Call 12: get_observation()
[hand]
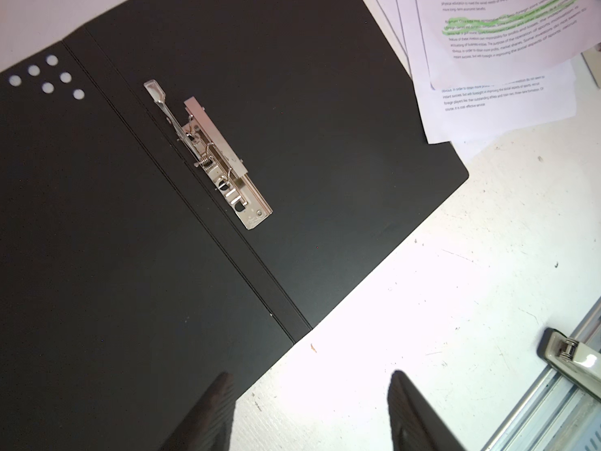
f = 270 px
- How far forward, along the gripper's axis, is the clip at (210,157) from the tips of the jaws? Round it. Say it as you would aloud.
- Seven inches.
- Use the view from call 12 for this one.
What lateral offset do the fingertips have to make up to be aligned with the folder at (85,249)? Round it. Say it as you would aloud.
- Seven inches left.
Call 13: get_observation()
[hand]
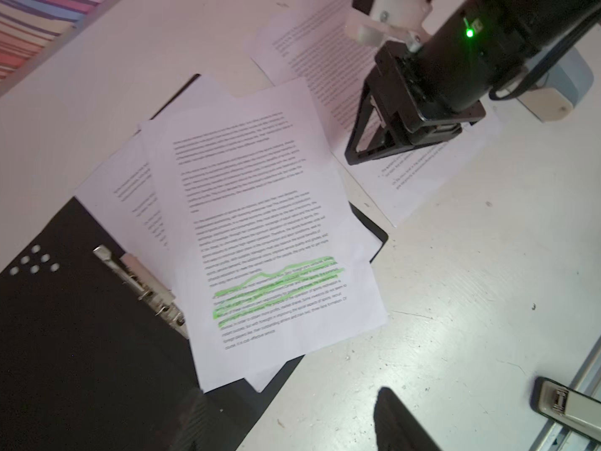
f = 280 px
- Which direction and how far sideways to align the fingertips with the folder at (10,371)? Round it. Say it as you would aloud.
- Eleven inches left.
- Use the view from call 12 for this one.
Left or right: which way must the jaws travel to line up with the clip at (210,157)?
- Left.
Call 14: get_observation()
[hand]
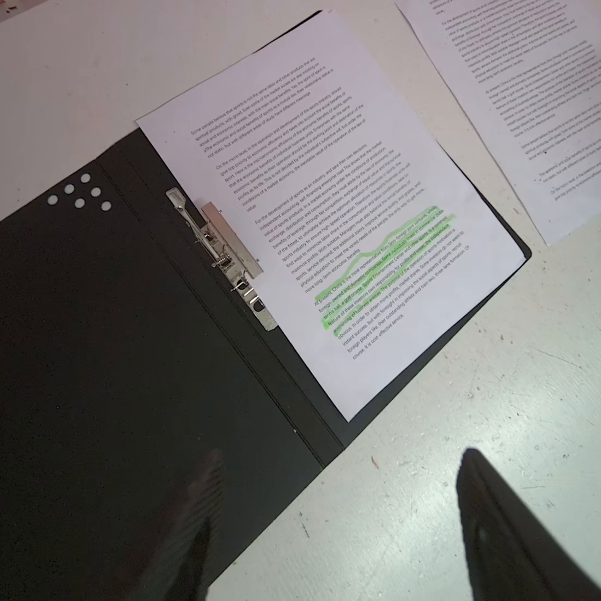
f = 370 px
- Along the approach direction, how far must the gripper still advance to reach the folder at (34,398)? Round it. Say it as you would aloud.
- Six inches.
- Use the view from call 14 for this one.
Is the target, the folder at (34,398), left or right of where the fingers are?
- Left.
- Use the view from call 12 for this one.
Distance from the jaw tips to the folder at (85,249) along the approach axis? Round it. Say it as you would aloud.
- Five inches.
